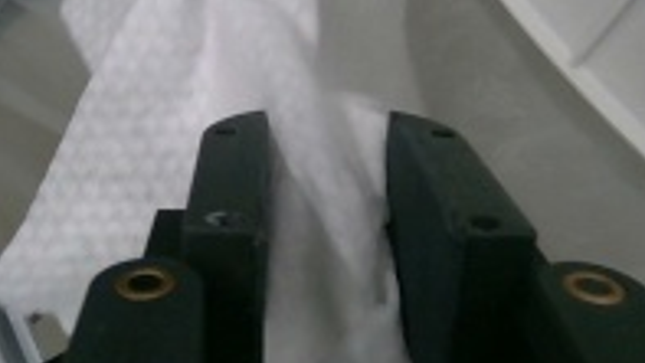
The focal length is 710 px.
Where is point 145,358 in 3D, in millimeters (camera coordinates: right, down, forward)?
(-15, 15, 61)

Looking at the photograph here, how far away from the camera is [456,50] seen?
20.7 cm

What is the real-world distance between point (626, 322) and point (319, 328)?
40 mm

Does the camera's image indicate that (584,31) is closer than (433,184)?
No

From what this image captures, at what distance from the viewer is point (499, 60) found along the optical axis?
20.7 cm

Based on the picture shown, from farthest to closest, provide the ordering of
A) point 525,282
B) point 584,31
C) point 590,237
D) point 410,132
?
point 590,237 > point 584,31 > point 410,132 > point 525,282

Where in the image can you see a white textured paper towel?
(217, 53)

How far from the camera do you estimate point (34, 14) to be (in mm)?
157

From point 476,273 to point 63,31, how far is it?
0.122m

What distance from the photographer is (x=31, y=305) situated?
0.118m

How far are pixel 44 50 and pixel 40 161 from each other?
0.087 feet

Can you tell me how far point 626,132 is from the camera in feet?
0.509

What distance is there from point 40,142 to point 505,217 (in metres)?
0.116

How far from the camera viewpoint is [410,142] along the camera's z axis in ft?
0.326

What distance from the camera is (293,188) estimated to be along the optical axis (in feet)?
0.354

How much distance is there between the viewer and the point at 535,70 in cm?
20.5

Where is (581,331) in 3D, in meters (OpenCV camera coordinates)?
(0.023, 0.013, 0.068)

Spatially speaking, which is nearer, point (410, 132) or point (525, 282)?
point (525, 282)
